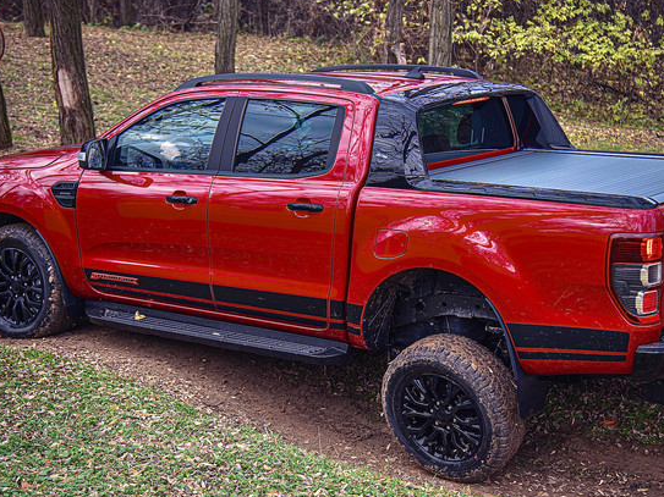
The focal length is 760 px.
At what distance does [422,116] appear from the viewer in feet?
15.5

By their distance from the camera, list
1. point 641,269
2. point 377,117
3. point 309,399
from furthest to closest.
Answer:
point 309,399
point 377,117
point 641,269

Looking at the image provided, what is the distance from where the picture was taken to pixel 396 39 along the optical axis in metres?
15.3

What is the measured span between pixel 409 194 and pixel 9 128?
9.43 metres

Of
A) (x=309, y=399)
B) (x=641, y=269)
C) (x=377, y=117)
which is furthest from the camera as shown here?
(x=309, y=399)

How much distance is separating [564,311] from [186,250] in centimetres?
259

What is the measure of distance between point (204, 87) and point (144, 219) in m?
1.00

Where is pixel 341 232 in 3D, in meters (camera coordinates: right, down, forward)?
(0.06, -0.09, 4.42)

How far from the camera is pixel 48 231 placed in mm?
5786

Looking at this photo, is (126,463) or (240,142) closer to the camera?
(126,463)

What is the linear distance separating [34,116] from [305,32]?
937 centimetres

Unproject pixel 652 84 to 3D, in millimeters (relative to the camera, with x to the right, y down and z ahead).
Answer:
(7216, -3692, 16980)

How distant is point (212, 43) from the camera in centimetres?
2131

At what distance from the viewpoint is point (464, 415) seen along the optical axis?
4150 millimetres

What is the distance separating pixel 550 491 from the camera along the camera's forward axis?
164 inches

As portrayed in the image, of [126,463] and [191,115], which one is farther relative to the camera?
[191,115]

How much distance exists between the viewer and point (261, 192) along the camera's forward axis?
478 cm

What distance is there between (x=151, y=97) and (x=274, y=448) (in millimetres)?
12439

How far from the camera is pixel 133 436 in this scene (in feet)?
14.2

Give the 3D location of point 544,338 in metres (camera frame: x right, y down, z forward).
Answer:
(1.07, 0.45, 3.78)

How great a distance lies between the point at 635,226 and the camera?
3.41 metres

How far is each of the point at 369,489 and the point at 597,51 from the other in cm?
1522
